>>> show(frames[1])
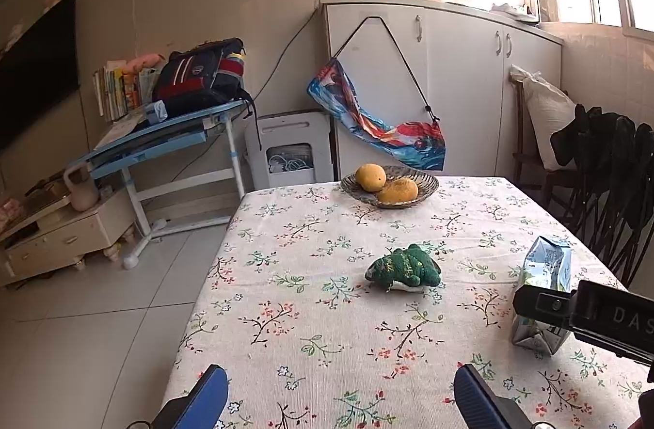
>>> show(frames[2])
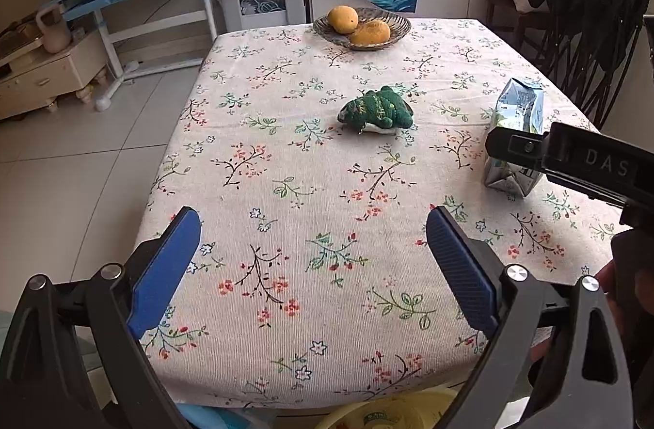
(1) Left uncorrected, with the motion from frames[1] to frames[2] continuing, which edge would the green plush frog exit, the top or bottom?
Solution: top
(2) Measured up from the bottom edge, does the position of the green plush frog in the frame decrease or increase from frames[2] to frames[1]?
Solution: decrease
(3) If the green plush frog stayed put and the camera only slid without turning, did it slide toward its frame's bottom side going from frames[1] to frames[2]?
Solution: yes
